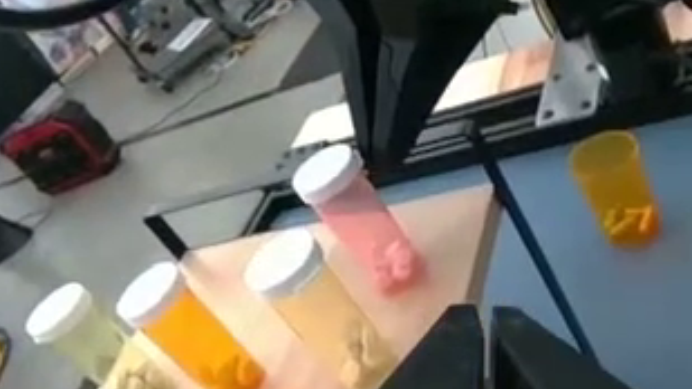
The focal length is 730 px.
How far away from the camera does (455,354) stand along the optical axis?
85 millimetres

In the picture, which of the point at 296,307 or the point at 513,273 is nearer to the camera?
the point at 296,307

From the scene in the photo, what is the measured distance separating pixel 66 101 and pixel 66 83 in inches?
73.65

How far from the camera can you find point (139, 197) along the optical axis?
10.877 ft

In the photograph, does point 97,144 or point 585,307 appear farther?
point 97,144

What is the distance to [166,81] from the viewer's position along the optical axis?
4.40m

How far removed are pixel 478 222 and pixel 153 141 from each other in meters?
3.64

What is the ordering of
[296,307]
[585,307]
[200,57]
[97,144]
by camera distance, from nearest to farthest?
[296,307]
[585,307]
[97,144]
[200,57]

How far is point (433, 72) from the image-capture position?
0.27 metres

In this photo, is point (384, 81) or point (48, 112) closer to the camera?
point (384, 81)

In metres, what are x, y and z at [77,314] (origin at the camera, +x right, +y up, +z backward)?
(-0.108, -0.049, -0.304)

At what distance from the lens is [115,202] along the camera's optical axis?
135.39 inches

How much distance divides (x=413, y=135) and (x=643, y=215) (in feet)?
0.75

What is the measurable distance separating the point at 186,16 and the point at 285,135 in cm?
192.2

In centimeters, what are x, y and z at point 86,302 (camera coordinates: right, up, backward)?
(-10.5, -4.5, -30.8)

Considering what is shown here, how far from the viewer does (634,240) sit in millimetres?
446

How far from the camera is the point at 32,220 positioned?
3.86 meters

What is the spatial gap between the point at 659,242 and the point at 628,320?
6.2 centimetres

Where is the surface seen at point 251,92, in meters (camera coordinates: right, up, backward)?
(-0.443, 0.490, -3.583)

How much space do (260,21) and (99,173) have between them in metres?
1.28

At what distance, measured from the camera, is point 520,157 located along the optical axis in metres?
0.58

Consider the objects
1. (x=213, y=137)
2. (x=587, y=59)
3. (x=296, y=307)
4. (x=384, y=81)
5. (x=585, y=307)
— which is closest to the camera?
(x=296, y=307)

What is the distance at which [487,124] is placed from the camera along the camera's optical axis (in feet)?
2.07
